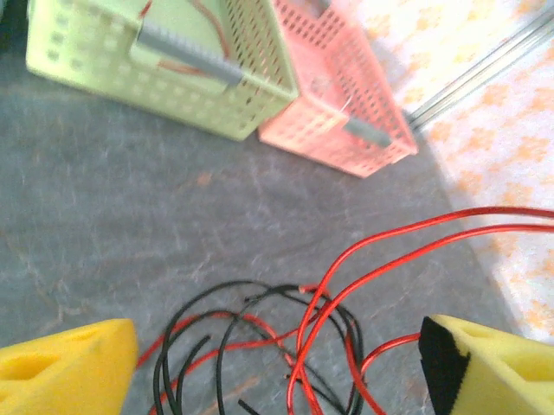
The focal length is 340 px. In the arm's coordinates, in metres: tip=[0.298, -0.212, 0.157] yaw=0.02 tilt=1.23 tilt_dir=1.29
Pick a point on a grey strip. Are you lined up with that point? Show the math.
Grey strip: pixel (154, 36)
Going straight down, the gripper lands at: (110, 402)
Gap right in the image ≈ -0.057 m, after correcting for the viewing angle (in raw pixels, the point is right of the landing spot)
Gap up in the image ≈ 0.199 m
Image right, in the arm's axes = (cos(yaw), sin(yaw)) = (cos(0.02), sin(0.02)) = (1.000, 0.020)
Image up, in the arm's axes = (-sin(yaw), cos(yaw)) = (-0.020, 1.000)
Move = gap right * image right + gap up * image up = -0.057 * (1.000, 0.020) + 0.199 * (-0.020, 1.000) = (-0.061, 0.198) m
Goal = tip + move = (0.298, -0.212) + (-0.061, 0.198) = (0.237, -0.014) m
Distance to move = sqrt((-0.061)^2 + 0.198^2) = 0.207 m
Lined up (within 0.02 m)? 0.207 >= 0.02, so no
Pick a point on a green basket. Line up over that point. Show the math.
Green basket: pixel (99, 47)
Going straight down, the gripper lands at: (110, 402)
Gap right in the image ≈ -0.085 m
Gap up in the image ≈ 0.203 m
Image right, in the arm's axes = (cos(yaw), sin(yaw)) = (cos(0.02), sin(0.02)) = (1.000, 0.020)
Image up, in the arm's axes = (-sin(yaw), cos(yaw)) = (-0.020, 1.000)
Move = gap right * image right + gap up * image up = -0.085 * (1.000, 0.020) + 0.203 * (-0.020, 1.000) = (-0.089, 0.201) m
Goal = tip + move = (0.298, -0.212) + (-0.089, 0.201) = (0.209, -0.011) m
Distance to move = sqrt((-0.089)^2 + 0.201^2) = 0.220 m
Lined up before the move (within 0.02 m)? 0.220 >= 0.02, so no
